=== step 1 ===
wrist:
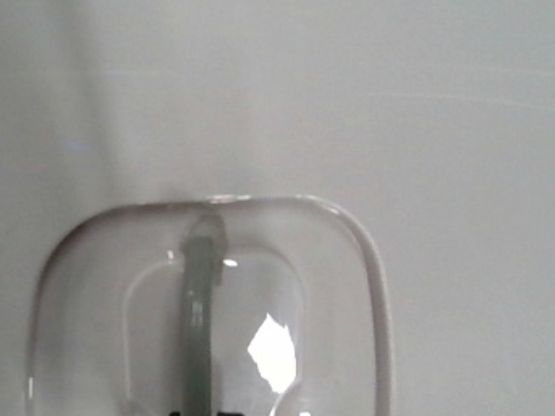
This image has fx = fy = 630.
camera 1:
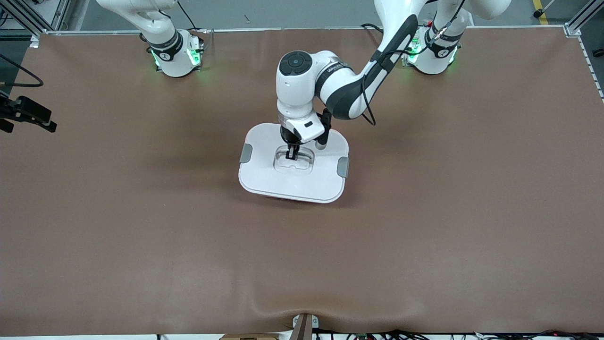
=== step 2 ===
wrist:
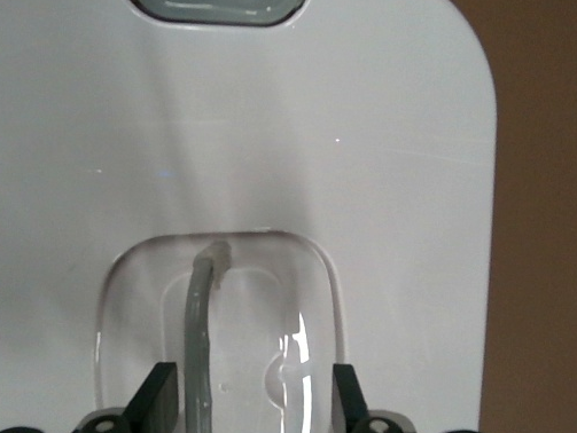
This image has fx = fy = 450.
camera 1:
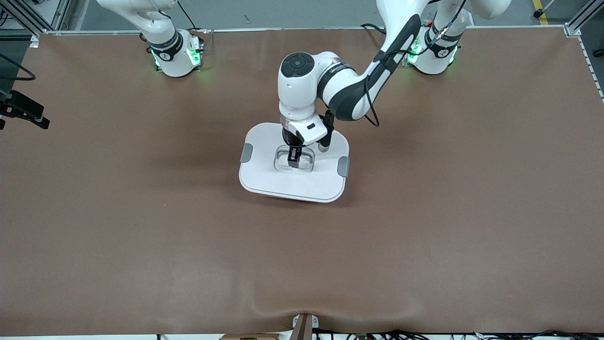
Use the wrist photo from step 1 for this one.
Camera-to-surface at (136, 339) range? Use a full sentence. From where the picture was taken, the surface at (136, 339) is about 6.0 inches away.
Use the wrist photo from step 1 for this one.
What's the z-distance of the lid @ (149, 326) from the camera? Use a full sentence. The camera sees the lid @ (149, 326) at a depth of 6.1 inches.
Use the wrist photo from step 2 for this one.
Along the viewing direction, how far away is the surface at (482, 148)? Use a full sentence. The z-distance from the camera to the surface at (482, 148) is 7.2 inches.
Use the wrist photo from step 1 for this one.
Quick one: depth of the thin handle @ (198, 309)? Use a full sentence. The distance from the camera to the thin handle @ (198, 309) comes out to 5.7 inches.
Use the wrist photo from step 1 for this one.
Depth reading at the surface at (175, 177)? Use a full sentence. The image puts the surface at (175, 177) at a depth of 6.3 inches.
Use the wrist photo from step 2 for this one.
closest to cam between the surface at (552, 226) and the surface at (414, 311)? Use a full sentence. In the depth comparison of the surface at (552, 226) and the surface at (414, 311), the closer one is the surface at (414, 311).
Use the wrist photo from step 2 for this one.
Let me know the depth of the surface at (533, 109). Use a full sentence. The depth of the surface at (533, 109) is 14.2 inches.
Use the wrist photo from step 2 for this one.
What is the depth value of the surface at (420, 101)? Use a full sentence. Along the camera's viewing axis, the surface at (420, 101) is 6.9 inches out.
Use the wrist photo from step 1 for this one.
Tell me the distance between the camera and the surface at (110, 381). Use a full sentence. The surface at (110, 381) is at a depth of 6.0 inches.
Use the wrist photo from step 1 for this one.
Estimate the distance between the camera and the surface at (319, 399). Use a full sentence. The surface at (319, 399) appears at a camera distance of 7.0 inches.
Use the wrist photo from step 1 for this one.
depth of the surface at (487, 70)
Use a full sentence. The scene depth at the surface at (487, 70) is 10.5 inches.
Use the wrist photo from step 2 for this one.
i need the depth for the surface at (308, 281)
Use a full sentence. The surface at (308, 281) has a depth from the camera of 7.0 inches.
